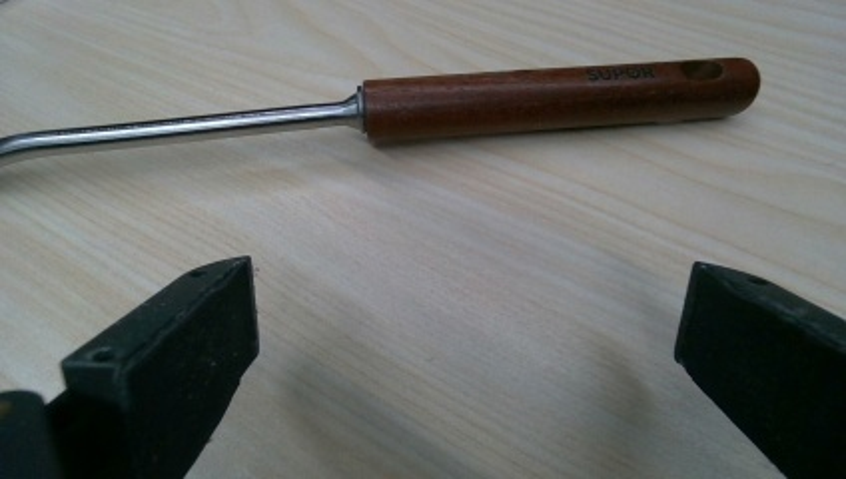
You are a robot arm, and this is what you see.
If the thin metal shaft at pixel (110, 136) is pushed straight away from the brown wooden handle at pixel (523, 100), which way does the thin metal shaft at pixel (110, 136) slide in the image, left or right? Format: JSON

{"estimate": "left"}

Imagine showing someone this image flipped left-to-right; which object would they see farther right, the thin metal shaft at pixel (110, 136) or the brown wooden handle at pixel (523, 100)? Format: JSON

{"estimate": "the thin metal shaft"}

